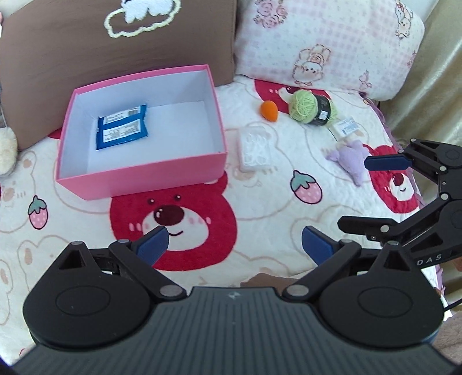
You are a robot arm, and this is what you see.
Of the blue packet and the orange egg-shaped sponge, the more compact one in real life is the orange egg-shaped sponge.
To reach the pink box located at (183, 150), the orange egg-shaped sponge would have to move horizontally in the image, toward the left.
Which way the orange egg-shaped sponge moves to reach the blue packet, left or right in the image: left.
